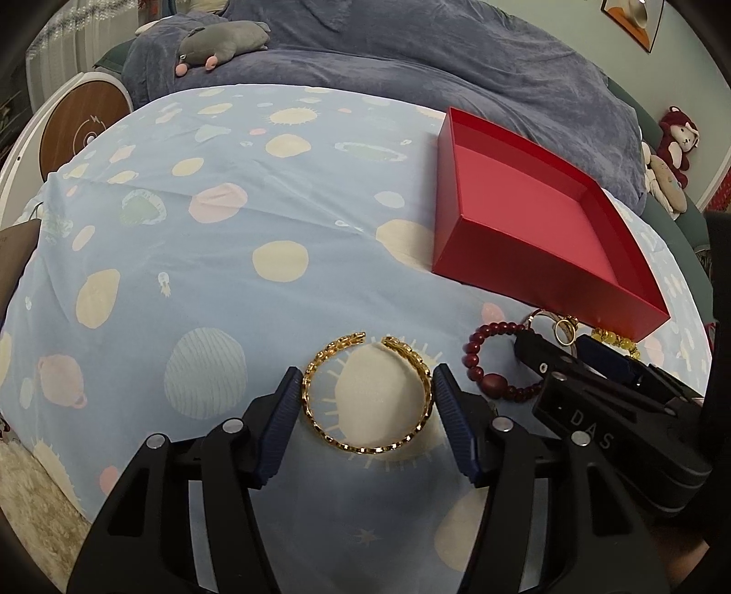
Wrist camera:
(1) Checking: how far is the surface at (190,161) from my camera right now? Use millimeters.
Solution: 214 mm
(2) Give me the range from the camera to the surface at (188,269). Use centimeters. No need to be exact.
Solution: 15 cm
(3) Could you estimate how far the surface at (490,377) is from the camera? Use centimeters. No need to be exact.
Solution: 14 cm
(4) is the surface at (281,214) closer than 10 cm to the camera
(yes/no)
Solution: no
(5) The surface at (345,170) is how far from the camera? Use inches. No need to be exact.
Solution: 9 in
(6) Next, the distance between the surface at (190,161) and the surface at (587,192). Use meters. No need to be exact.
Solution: 0.50 m
